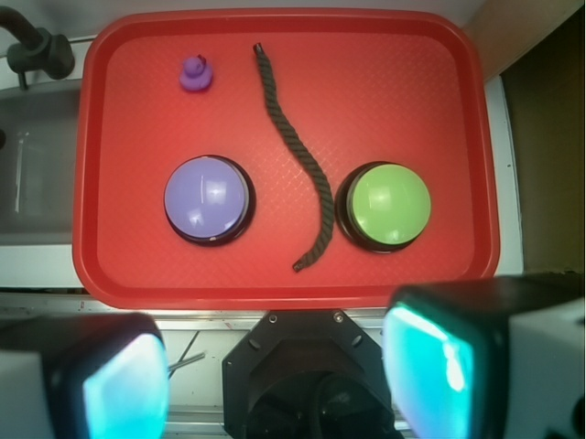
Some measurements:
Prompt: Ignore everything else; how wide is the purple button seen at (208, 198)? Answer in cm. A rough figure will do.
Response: 8 centimetres

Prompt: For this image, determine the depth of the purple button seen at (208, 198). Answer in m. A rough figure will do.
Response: 0.28 metres

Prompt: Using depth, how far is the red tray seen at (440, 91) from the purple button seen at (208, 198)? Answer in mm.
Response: 273 millimetres

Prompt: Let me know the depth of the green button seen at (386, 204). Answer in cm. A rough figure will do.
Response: 28 centimetres

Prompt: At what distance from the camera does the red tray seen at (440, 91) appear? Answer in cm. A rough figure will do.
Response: 32 centimetres

